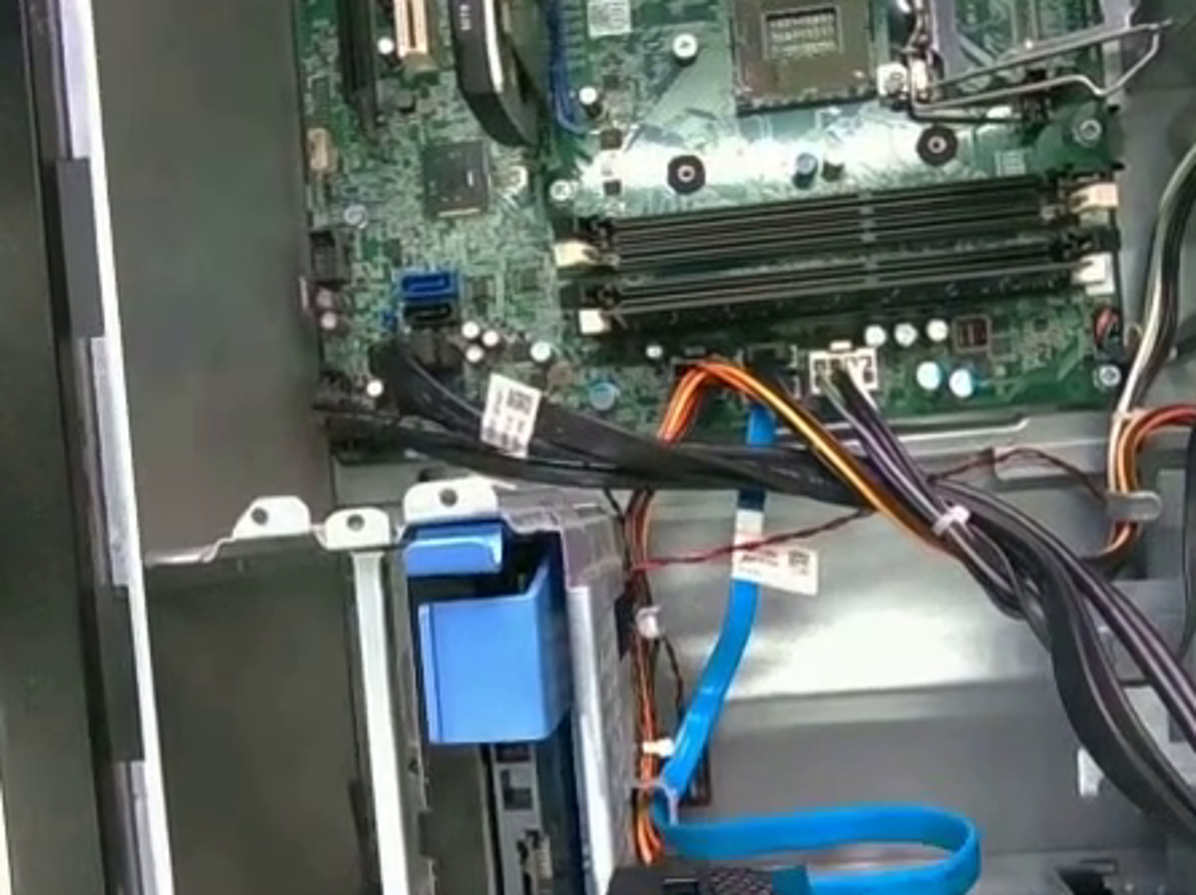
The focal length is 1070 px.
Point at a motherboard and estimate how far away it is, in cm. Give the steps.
Position in the image: (655, 108)
Endpoints: (307, 140), (1116, 140)
Span in pixels = 1116 - 307 = 809 px
Physical span ≈ 24.7 cm
Distance from the camera = focal length × physical span / span in pixels = 1070 × 24.7 / 809 = 32.7 cm
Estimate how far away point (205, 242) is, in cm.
25.0
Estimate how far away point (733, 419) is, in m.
0.31
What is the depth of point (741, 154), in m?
0.33
